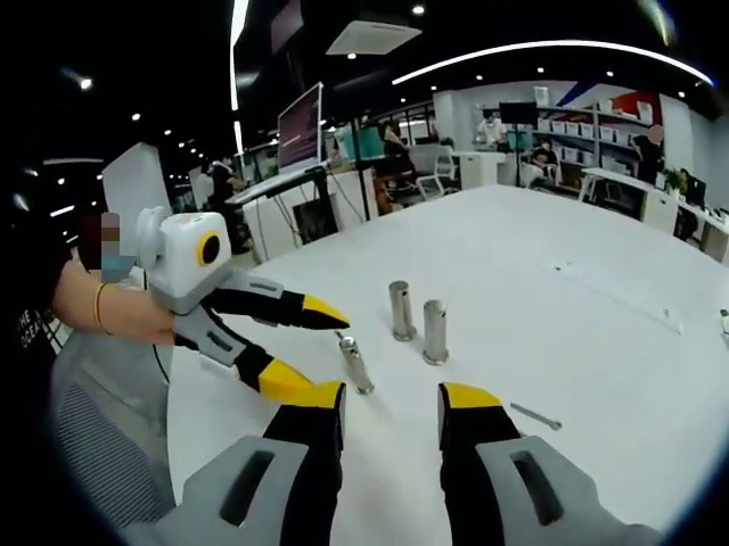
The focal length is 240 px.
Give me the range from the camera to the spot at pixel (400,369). 22.3 cm.
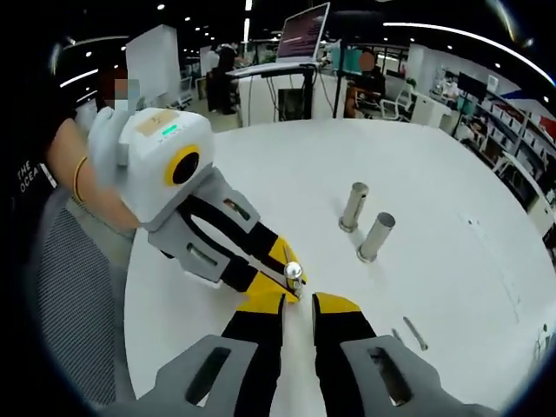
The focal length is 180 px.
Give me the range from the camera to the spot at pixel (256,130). 45.2 cm.
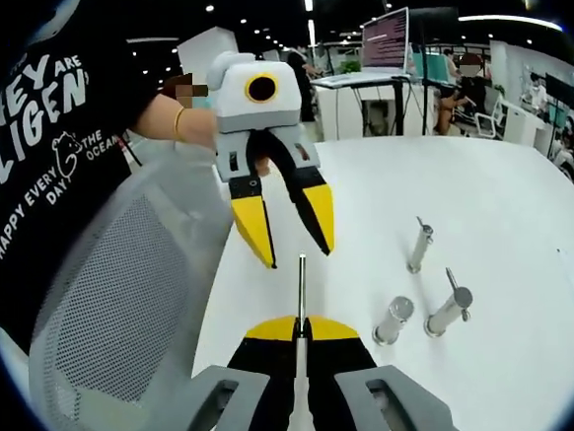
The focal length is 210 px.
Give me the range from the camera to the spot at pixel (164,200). 27.5 cm.
